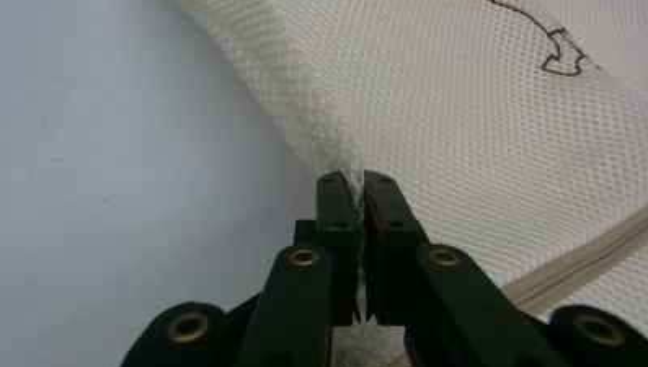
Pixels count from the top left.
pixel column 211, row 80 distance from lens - 0.191 m.
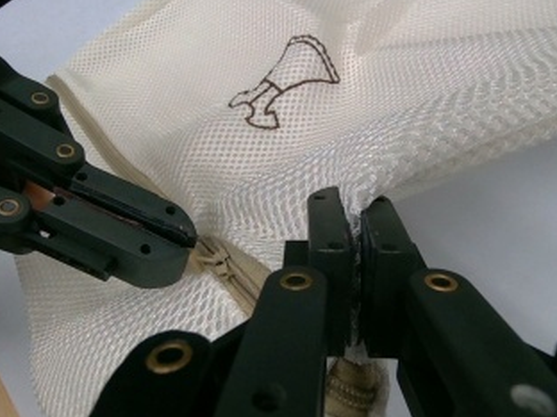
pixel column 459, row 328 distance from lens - 0.056 m.
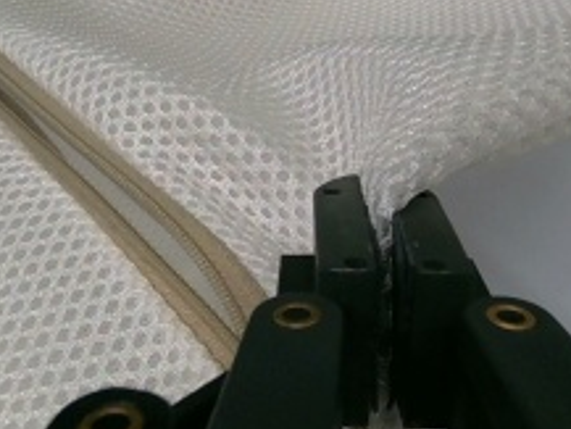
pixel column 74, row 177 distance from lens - 0.143 m.
